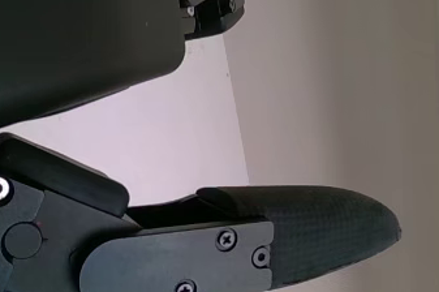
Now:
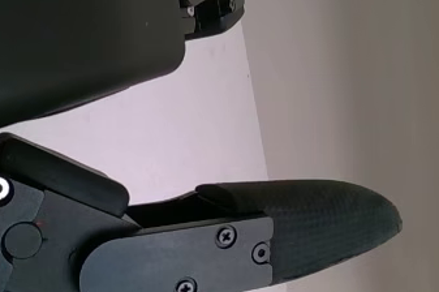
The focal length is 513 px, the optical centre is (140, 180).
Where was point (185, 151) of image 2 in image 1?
[162, 151]
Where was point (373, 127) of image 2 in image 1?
[352, 125]
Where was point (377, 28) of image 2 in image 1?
[355, 27]
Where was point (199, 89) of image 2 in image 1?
[177, 88]
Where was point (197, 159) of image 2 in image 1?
[174, 159]
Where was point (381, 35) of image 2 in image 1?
[359, 34]
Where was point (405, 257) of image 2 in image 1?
[386, 255]
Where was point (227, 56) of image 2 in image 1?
[206, 55]
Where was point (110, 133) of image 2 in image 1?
[82, 133]
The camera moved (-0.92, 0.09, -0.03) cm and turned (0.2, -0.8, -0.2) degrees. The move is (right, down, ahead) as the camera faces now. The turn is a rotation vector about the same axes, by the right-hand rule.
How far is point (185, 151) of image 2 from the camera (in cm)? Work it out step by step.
Same point in image 1: (162, 151)
Lens distortion: small
Without the rotation = (162, 151) rotated by (-0.2, 0.8, 0.2) degrees = (169, 153)
Disparity in x = 169 − 185 = -16 px
Pixels from centre = 169 − 140 = 29 px
Depth = (focal length × move right − pixels from centre × move ahead) / disparity = (513 × (-0.92) − 29 × (-0.03)) / (-16) = (-471.96 − (-0.87)) / (-16) = -471.09 / (-16) = 29.4 cm
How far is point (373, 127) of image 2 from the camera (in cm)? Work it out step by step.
Same point in image 1: (352, 125)
Lens distortion: small
Without the rotation = (352, 125) rotated by (-0.2, 0.8, 0.2) degrees = (361, 127)
Disparity in x = 361 − 373 = -12 px
Pixels from centre = 361 − 140 = 221 px
Depth = (focal length × move right − pixels from centre × move ahead) / disparity = (513 × (-0.92) − 221 × (-0.03)) / (-12) = (-471.96 − (-6.63)) / (-12) = -465.33 / (-12) = 38.8 cm
